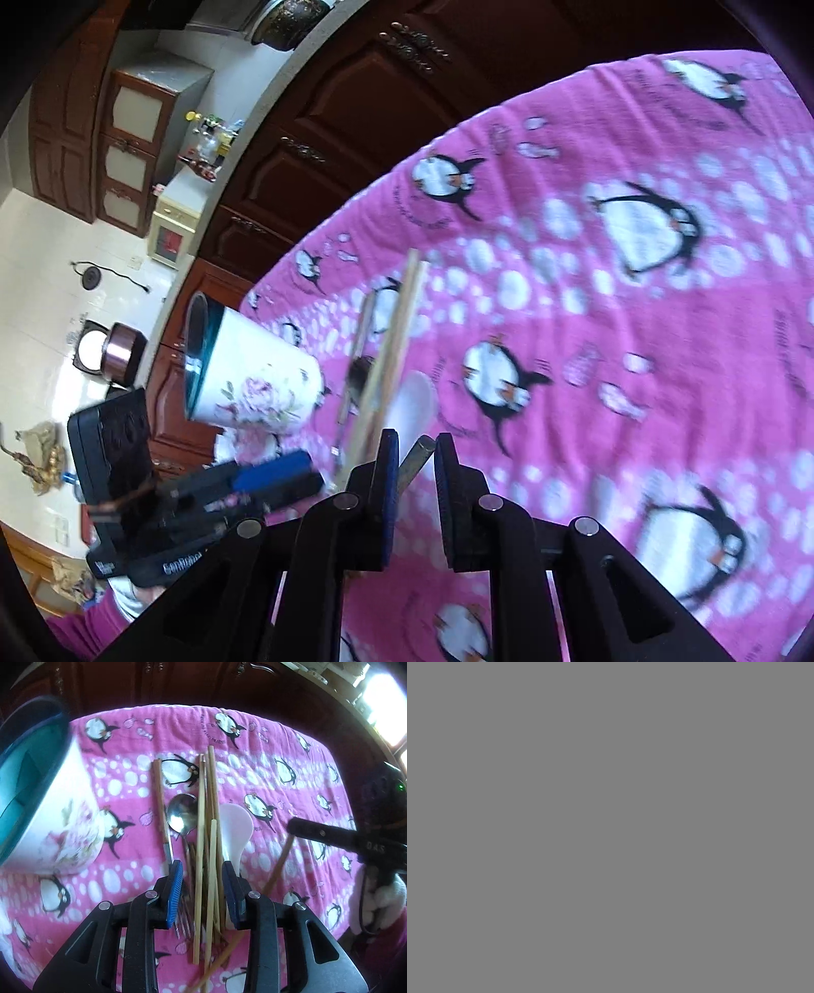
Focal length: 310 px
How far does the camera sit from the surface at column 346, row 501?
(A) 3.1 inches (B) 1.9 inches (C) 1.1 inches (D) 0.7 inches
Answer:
(A)
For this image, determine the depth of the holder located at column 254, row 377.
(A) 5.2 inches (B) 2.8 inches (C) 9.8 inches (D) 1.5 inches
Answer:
(C)
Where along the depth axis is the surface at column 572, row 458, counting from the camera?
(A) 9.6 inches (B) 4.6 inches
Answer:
(B)
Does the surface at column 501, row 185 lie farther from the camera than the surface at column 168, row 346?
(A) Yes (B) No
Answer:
(B)
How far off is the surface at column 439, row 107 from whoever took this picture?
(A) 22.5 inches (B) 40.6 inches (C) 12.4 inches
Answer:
(A)
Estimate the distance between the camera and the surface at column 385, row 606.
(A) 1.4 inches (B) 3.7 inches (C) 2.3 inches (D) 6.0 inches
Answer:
(D)
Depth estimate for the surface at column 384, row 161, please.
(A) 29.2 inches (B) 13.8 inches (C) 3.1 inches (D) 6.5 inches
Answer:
(A)
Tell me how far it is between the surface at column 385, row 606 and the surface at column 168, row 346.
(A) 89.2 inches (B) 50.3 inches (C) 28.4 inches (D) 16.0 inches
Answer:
(B)
